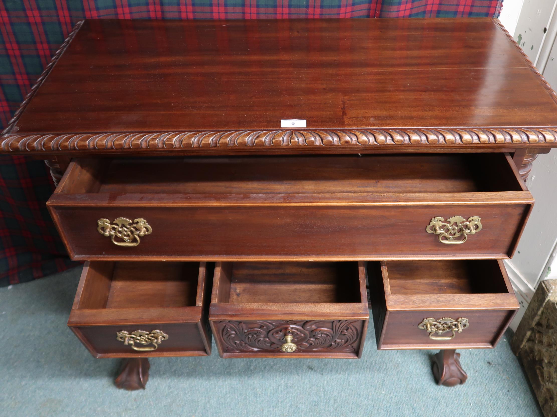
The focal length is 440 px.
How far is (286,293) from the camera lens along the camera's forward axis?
104 centimetres

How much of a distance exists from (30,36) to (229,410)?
3.40 feet

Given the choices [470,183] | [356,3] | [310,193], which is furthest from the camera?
[356,3]

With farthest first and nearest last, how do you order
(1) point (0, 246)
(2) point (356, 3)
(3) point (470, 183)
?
(1) point (0, 246) > (2) point (356, 3) > (3) point (470, 183)

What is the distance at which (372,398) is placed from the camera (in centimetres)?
110

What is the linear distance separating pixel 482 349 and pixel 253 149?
89cm

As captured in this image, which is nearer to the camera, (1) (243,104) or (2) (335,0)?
(1) (243,104)

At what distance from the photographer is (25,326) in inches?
50.9

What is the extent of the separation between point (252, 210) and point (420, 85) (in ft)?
1.24

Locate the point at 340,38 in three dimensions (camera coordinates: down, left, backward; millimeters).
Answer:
(-362, -132, -928)

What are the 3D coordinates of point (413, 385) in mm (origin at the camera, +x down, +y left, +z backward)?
(459, -349, -1124)

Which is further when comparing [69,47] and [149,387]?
[149,387]

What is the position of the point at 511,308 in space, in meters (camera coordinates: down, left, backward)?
(0.19, -0.44, -0.82)

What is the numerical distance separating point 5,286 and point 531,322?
60.3 inches

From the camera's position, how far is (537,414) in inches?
41.7

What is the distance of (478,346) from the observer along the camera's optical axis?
0.94 m

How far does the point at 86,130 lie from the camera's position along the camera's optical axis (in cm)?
73

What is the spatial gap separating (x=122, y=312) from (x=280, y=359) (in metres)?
0.50

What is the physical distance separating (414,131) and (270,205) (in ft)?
0.85

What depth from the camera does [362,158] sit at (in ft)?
3.11

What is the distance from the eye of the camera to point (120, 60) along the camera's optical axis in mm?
887

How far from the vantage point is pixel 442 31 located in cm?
94
